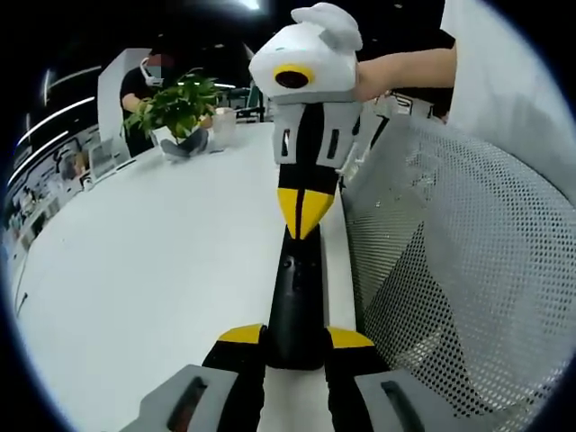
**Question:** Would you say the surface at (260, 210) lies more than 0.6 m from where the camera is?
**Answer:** no

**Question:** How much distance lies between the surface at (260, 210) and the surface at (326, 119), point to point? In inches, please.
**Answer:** 6.0 in

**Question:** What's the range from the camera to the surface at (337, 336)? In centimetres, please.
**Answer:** 9.0 cm

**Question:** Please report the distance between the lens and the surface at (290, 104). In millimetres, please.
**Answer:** 151 mm

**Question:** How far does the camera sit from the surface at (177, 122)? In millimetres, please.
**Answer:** 467 mm

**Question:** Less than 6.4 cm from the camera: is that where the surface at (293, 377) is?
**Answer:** no

